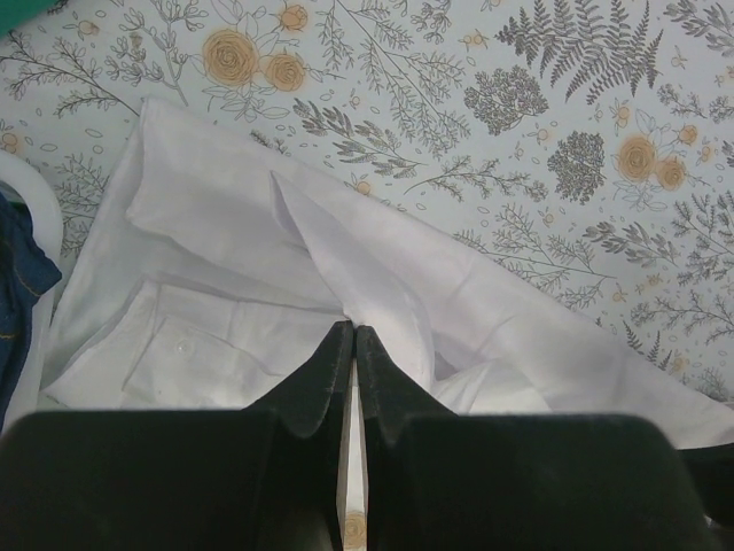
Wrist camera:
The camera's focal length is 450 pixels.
> Can you tell how far point (x=107, y=215) is from the camera?
32.4 cm.
> Distance from camera to point (x=596, y=390): does it exceed 20 cm? Answer yes or no.
Yes.
> What depth does the camera see point (x=600, y=233) at?
40.9 cm.
> If I drew a straight line from point (x=689, y=136) to point (x=596, y=390), how long would it be?
25.1 cm.
> How far off is point (x=689, y=136) from whoever took this picture?
41.1 cm.
> How far from the camera would you say point (x=28, y=317) is?
21.2 cm.
> Compute the norm of the vector from point (x=102, y=292) to point (x=28, y=317).
12.0 cm.
> How far away from the viewer does point (x=61, y=133) sit?
31.4 cm.
